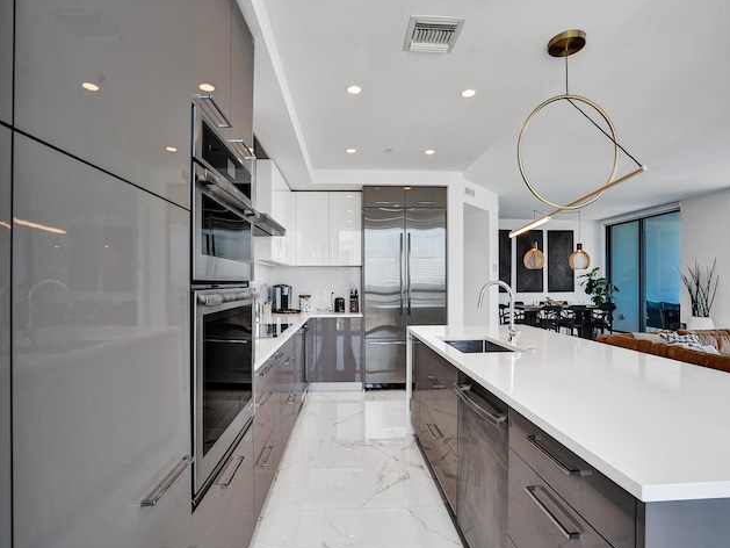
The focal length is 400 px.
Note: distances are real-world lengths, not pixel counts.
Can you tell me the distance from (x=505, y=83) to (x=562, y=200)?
5325mm

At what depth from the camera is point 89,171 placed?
2.17 feet

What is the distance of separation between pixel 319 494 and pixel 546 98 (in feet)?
10.1

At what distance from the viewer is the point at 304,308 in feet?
16.8

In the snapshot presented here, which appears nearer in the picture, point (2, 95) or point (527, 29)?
point (2, 95)

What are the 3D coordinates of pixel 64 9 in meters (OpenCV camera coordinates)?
(-0.45, -0.40, 0.60)

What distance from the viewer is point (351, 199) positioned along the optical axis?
5037 millimetres

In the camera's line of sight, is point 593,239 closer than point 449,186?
No

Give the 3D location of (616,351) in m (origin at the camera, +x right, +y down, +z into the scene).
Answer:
(1.38, 0.42, 2.22)

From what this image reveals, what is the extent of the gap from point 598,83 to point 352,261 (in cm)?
304

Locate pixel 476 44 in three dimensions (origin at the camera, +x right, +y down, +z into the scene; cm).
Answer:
(61, -125, 220)

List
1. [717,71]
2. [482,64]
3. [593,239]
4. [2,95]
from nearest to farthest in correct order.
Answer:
[2,95], [482,64], [717,71], [593,239]

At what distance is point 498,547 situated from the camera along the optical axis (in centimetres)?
146

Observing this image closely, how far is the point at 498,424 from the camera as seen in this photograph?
1.46 meters

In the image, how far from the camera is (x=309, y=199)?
197 inches

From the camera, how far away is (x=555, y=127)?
3891mm

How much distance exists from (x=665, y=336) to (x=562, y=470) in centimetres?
375

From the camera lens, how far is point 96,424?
68 centimetres

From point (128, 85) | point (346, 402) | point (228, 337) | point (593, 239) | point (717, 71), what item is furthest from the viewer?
point (593, 239)

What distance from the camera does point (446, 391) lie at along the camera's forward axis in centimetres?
222

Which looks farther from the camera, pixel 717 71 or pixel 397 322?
pixel 397 322

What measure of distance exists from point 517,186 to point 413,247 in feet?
8.55

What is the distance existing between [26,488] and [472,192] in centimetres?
618
